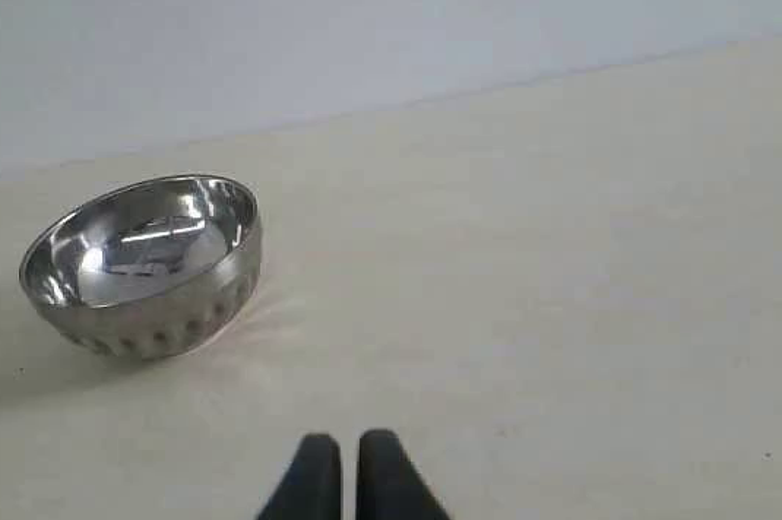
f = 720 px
<question>What's the actual width across the steel bowl? I need it in cm. Tell me briefly.</question>
<answer>12.6 centimeters</answer>
